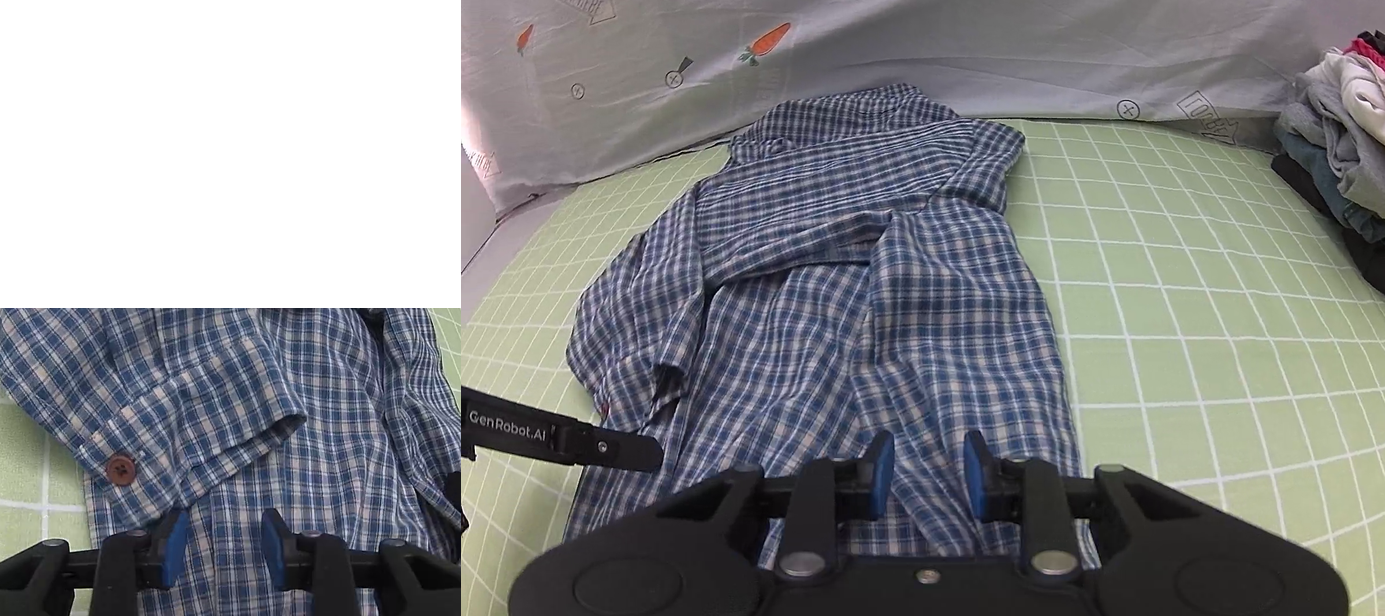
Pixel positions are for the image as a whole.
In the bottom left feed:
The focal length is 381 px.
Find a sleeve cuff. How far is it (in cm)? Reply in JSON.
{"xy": [174, 449], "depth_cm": 16.6}
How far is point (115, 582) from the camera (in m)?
0.072
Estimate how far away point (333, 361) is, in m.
0.213
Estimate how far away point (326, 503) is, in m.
0.183
